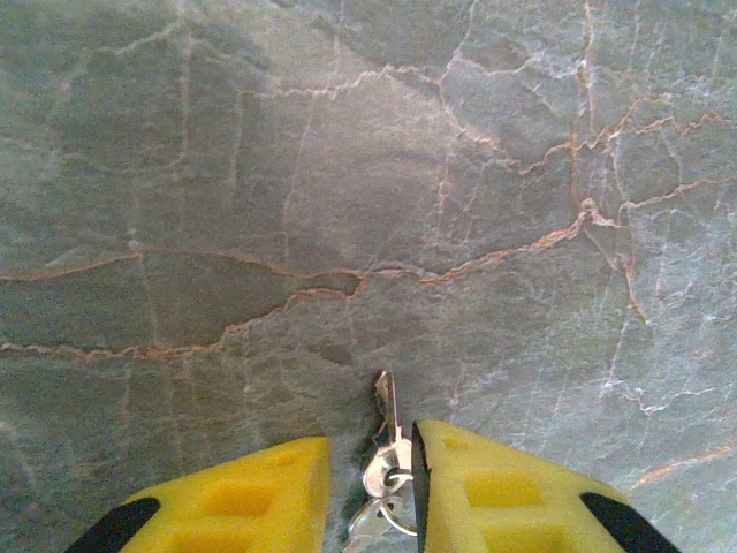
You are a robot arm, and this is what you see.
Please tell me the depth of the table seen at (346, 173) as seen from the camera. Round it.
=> about 8 cm
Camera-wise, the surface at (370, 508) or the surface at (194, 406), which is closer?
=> the surface at (194, 406)
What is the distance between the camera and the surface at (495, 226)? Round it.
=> about 9 cm
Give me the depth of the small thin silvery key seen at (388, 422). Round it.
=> about 10 cm
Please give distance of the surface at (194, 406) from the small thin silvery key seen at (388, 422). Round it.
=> about 4 cm
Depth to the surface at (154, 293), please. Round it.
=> about 7 cm
